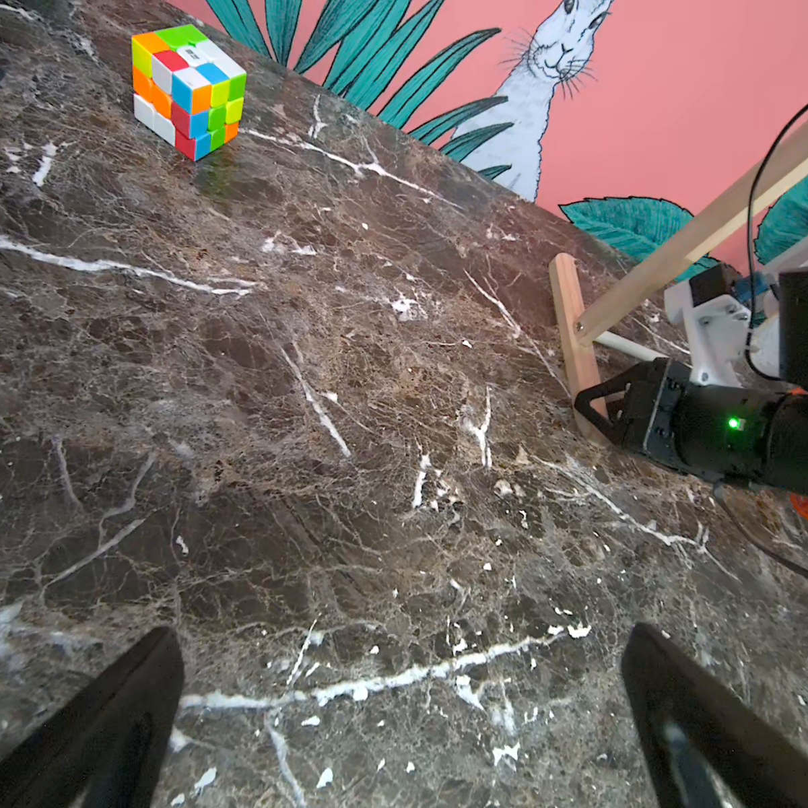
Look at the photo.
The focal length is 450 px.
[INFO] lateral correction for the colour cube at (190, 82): Left.
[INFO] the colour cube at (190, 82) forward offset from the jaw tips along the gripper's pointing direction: 0.310 m.
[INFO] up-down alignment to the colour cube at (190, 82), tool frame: Up 0.125 m.
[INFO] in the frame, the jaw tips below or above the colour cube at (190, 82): Below.
